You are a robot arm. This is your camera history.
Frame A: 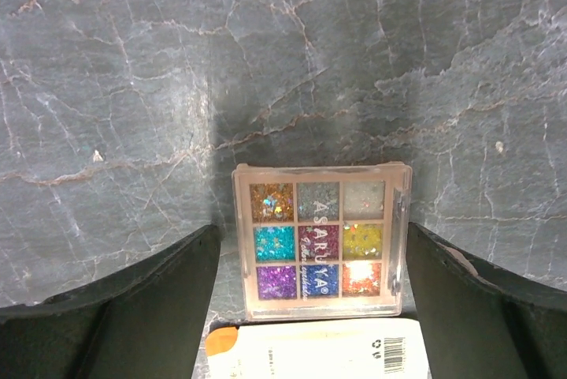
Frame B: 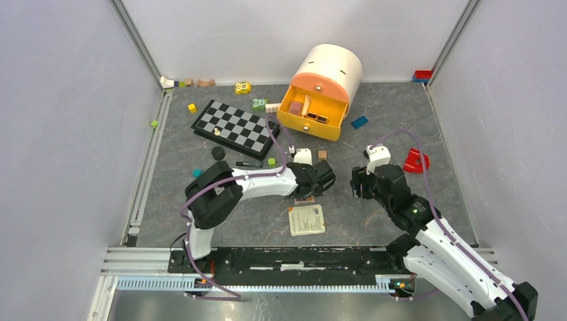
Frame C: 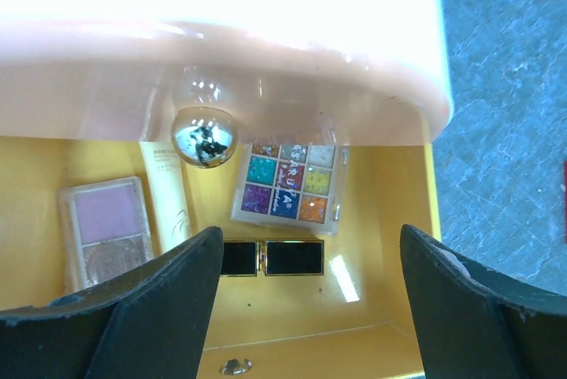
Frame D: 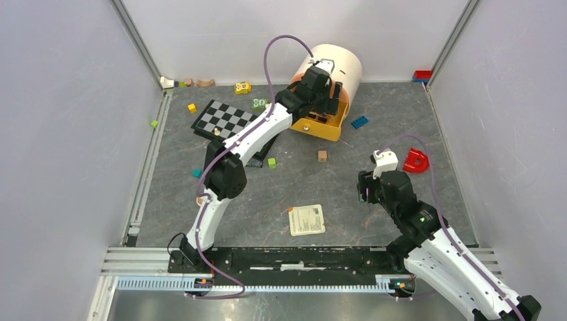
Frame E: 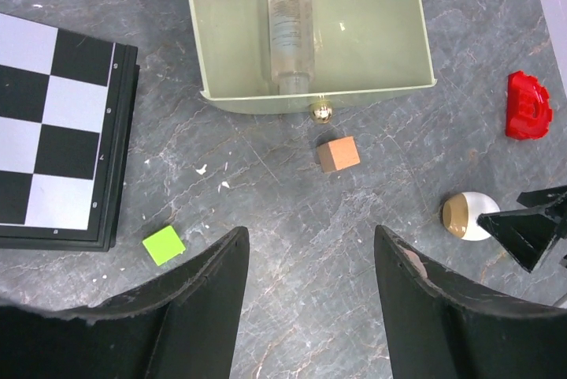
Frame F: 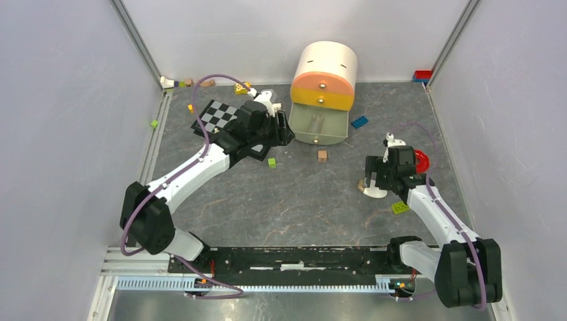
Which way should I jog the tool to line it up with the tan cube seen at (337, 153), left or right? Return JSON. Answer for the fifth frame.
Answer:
{"answer": "right"}
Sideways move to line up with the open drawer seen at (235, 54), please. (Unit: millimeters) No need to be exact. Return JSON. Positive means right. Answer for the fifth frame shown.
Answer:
{"right_mm": -73}
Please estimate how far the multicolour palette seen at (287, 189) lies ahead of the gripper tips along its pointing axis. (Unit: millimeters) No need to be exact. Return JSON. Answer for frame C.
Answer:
{"answer_mm": 66}
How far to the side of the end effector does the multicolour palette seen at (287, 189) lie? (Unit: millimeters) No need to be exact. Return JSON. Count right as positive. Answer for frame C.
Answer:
{"right_mm": -16}
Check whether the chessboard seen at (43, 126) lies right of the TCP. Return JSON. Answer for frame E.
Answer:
{"answer": false}
